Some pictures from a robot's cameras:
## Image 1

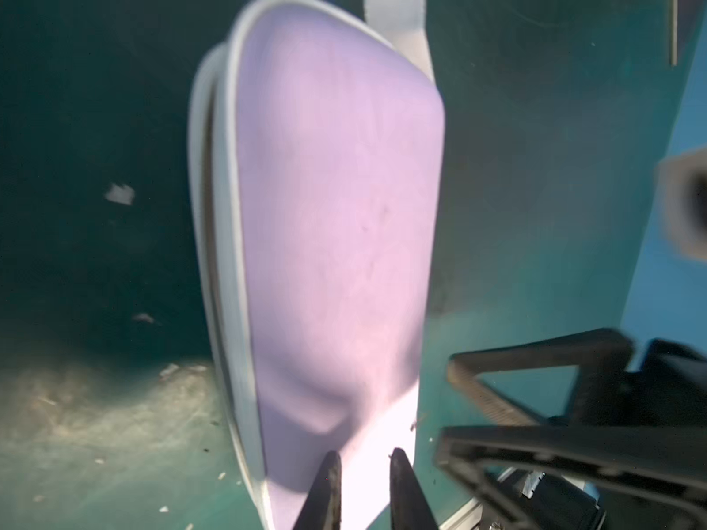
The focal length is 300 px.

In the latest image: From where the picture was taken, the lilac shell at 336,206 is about 3.2 inches away.
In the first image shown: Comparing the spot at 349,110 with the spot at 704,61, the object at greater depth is the spot at 704,61.
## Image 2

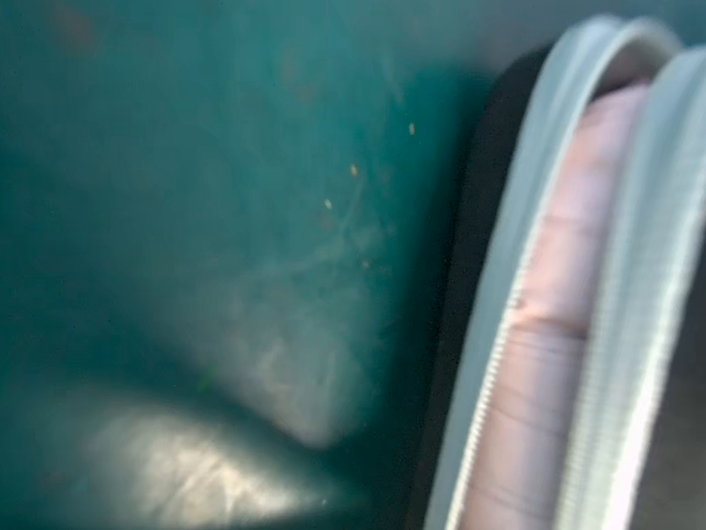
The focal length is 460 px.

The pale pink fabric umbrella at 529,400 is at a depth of 3.1 inches.
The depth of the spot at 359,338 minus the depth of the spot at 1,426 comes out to 1.2 inches.
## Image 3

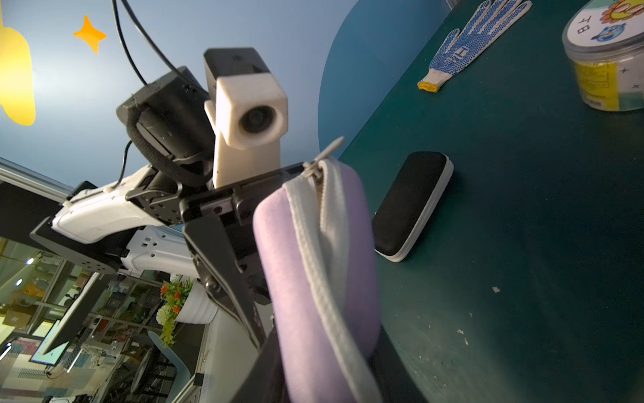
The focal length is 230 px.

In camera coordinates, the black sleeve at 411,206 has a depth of 13.5 inches.
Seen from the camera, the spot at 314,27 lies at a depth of 22.5 inches.
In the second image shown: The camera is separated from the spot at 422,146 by 3.3 inches.
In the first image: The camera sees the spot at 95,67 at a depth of 3.5 inches.
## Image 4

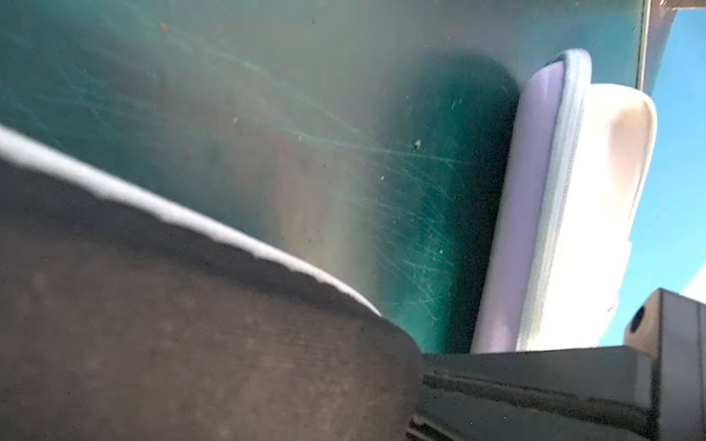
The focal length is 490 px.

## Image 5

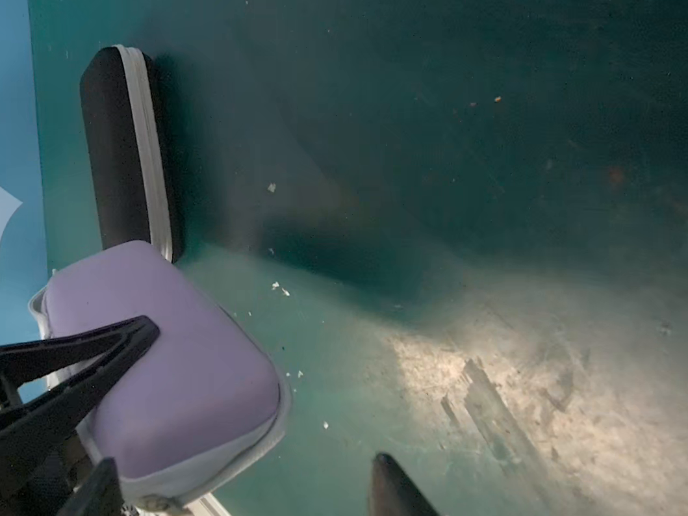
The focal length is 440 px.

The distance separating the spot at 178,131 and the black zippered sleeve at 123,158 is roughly 1.9 inches.
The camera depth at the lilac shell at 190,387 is 6.4 inches.
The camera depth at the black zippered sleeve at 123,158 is 12.2 inches.
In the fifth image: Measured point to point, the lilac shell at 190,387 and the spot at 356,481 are 5.5 inches apart.
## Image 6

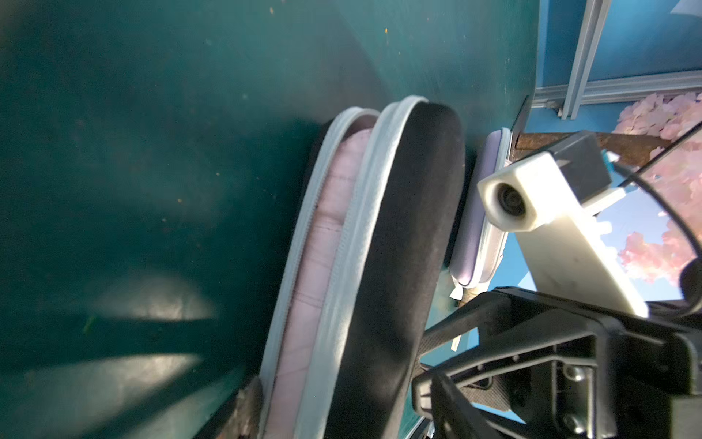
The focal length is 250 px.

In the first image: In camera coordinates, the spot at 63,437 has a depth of 3.9 inches.
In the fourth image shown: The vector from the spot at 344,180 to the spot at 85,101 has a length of 2.8 inches.
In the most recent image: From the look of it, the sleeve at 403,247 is 3.0 inches from the camera.
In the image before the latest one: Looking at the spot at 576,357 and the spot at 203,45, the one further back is the spot at 203,45.
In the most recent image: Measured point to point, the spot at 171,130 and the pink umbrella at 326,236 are 2.1 inches apart.
